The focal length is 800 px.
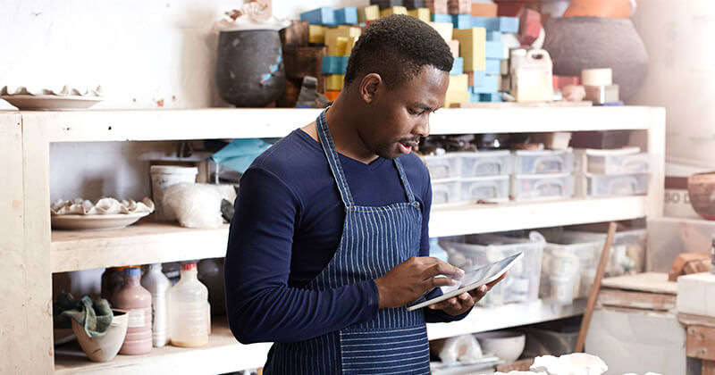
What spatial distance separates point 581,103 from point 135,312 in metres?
2.11

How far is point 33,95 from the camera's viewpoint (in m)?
2.34

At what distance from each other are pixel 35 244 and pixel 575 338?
2.38 meters

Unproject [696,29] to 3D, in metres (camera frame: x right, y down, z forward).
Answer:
(1.58, -0.74, 3.72)

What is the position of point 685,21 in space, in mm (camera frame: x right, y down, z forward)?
(1546, -782, 3766)

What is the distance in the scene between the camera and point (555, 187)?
11.8 ft

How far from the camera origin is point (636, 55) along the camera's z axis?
12.3ft

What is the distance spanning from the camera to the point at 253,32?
9.58 feet

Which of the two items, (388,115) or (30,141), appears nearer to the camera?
(388,115)

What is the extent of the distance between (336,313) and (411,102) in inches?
16.7

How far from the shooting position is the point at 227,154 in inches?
111

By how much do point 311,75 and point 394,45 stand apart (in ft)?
5.37

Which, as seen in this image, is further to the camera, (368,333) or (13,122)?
(13,122)

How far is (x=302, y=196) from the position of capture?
1513 millimetres

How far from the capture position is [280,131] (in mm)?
2777

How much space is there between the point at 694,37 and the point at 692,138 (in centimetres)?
47

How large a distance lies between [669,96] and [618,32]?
440mm

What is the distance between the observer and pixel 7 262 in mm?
2258

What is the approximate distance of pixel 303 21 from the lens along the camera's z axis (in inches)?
126

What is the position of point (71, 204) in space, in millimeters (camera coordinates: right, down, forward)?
(-942, 57, 2625)

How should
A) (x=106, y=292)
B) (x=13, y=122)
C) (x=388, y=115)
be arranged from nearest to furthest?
(x=388, y=115) < (x=13, y=122) < (x=106, y=292)

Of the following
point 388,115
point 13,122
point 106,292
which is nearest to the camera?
point 388,115

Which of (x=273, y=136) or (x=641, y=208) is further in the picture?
(x=641, y=208)
